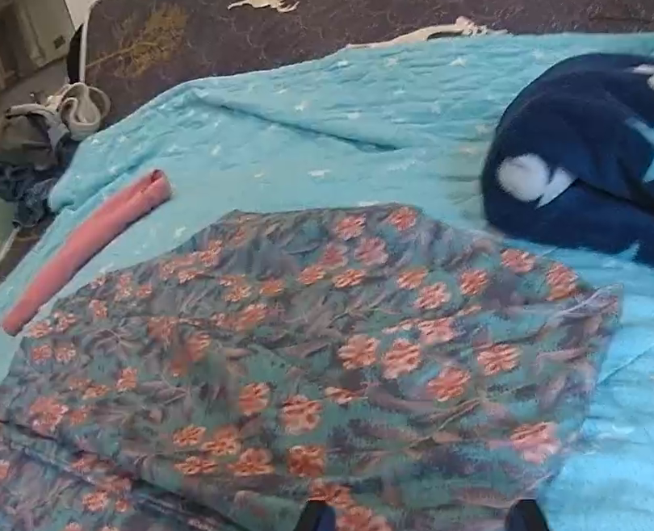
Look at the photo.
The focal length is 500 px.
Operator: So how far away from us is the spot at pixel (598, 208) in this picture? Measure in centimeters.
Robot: 25.9 centimeters from the camera.
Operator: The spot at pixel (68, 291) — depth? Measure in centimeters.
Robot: It's about 49.8 centimeters away.
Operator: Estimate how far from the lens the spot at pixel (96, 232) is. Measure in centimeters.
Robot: Roughly 57.7 centimeters.
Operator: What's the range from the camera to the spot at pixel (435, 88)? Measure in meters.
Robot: 0.709 meters, roughly.
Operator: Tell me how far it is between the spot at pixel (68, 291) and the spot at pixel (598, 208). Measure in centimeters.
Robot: About 50.4 centimeters apart.
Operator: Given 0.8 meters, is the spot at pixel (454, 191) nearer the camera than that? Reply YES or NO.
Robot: YES
